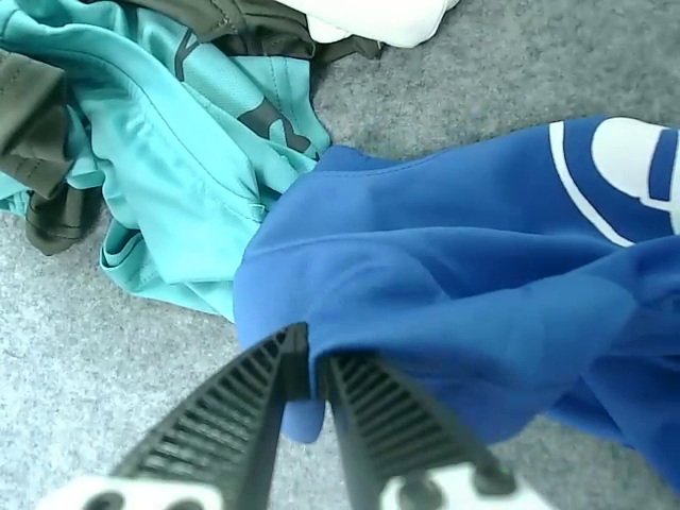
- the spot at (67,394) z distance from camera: 272 mm.
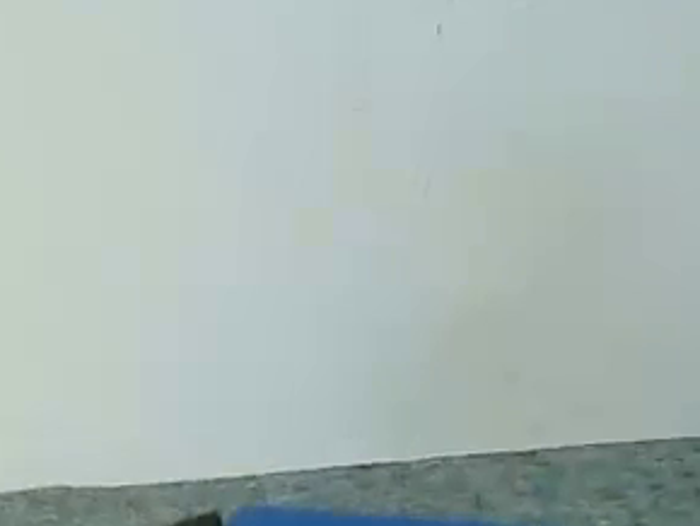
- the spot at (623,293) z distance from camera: 418 mm.
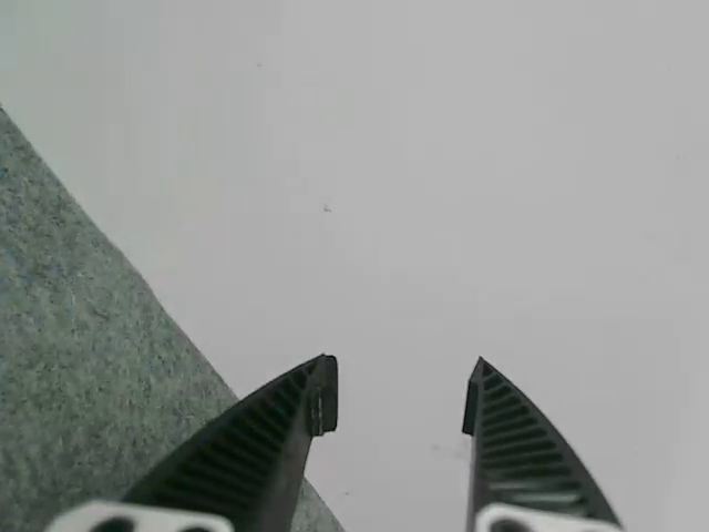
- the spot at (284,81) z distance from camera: 249 mm.
